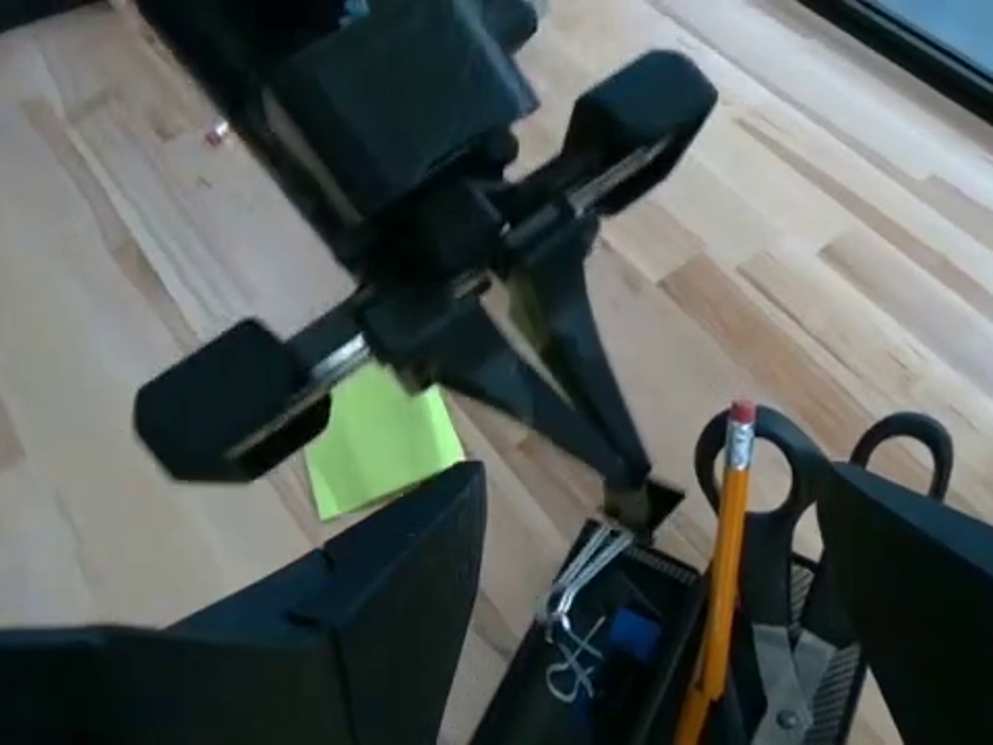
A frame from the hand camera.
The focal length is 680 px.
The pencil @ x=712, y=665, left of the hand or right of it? right
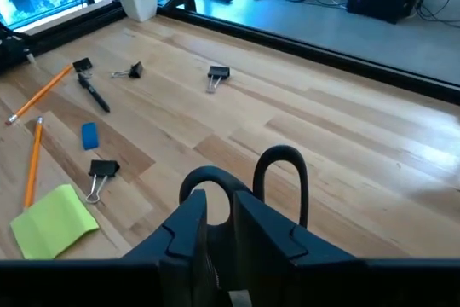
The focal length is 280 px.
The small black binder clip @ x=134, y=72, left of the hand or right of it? left
